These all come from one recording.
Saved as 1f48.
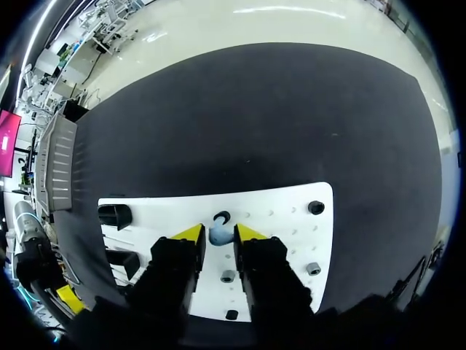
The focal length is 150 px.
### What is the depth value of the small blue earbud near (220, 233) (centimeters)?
9.3

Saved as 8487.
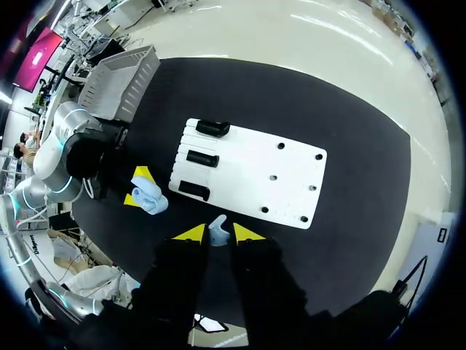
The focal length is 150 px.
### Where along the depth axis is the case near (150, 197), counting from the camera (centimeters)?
17.3

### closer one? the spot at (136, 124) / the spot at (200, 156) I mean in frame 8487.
spot at (200, 156)

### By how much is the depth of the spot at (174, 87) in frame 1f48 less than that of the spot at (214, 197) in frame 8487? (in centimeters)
12.0

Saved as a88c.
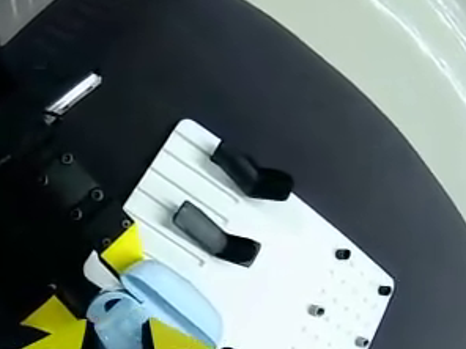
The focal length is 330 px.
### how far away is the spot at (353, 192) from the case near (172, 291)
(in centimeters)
27.1

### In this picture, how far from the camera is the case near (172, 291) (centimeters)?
12.1

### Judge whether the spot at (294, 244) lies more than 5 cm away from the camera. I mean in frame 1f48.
yes

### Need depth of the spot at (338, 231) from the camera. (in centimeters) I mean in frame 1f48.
10.6

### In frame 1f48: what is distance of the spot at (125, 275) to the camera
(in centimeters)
15.5

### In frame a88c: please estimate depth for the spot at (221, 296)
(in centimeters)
25.8

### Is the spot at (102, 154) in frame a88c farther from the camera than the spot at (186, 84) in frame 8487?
no

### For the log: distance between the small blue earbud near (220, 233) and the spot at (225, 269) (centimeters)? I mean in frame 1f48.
6.4

